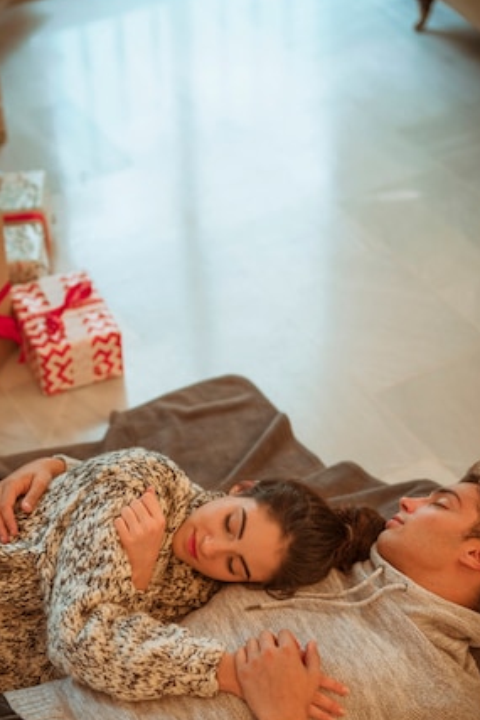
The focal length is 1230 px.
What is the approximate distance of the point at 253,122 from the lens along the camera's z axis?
370 centimetres

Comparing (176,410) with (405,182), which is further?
(405,182)

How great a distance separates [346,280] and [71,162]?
0.93m

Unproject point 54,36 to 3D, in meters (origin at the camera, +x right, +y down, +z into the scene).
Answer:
(-0.62, -1.07, 4.08)

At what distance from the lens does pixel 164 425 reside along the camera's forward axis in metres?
2.67

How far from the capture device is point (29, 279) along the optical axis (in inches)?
116

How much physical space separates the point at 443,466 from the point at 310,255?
81 centimetres

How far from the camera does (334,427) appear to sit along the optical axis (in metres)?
2.73

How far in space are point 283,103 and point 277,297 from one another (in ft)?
3.04

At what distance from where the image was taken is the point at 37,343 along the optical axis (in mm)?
2709

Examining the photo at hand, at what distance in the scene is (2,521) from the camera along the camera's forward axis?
2.03 meters

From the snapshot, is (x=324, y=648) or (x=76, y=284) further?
(x=76, y=284)

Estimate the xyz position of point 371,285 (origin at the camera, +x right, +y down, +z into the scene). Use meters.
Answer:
(0.33, -0.19, 3.12)

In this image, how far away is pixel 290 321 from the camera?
302 cm

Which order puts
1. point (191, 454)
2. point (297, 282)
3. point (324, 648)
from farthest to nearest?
point (297, 282) → point (191, 454) → point (324, 648)

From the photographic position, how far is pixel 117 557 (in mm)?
1843

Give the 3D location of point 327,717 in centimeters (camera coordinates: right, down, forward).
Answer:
(12, 50, 174)

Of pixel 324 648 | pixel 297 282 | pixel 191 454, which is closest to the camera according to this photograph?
pixel 324 648

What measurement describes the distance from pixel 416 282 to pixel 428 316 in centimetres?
14

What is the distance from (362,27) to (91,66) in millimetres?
911

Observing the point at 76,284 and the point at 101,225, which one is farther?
the point at 101,225

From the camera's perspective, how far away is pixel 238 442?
2624 millimetres

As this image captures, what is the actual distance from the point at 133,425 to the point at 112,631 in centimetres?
92
